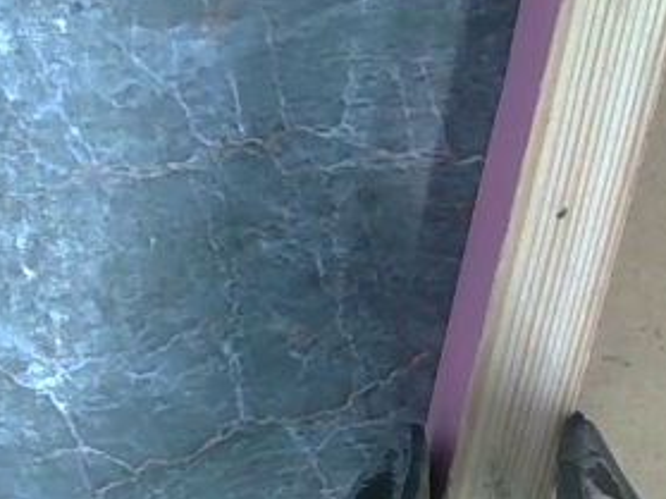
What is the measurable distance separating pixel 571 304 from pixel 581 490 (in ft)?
0.099

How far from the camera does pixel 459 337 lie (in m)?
0.136

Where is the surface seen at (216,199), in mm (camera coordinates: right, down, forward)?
(-15, -7, 145)

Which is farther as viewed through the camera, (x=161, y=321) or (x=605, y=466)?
(x=161, y=321)

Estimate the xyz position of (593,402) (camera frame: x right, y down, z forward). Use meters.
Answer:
(0.041, 0.024, 0.158)

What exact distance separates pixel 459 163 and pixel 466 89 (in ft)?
0.034

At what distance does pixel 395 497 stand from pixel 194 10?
0.224 ft

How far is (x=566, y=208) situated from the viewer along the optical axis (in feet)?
0.420

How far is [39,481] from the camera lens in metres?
0.153

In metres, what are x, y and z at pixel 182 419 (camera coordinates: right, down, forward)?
(-0.021, 0.024, 0.152)

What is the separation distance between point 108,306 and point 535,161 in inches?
2.44

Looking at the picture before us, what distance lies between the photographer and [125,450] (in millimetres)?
153

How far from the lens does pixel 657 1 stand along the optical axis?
12.5cm

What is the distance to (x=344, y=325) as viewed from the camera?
151mm

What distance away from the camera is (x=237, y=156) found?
144 mm

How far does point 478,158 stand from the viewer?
14.6 cm

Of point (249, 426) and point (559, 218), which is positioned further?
point (249, 426)

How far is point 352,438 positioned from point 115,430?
0.110 ft

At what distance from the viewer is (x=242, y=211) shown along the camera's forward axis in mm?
146

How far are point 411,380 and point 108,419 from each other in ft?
0.142

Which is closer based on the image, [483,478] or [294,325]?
[483,478]
